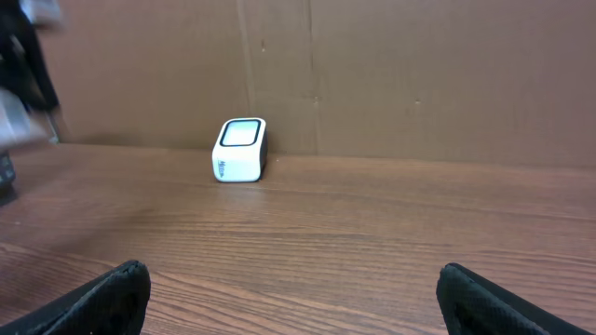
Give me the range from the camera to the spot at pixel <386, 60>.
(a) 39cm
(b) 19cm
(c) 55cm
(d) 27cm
(c)
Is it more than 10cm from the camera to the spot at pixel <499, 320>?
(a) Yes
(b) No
(b)
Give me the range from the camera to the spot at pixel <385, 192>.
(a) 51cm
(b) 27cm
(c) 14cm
(a)
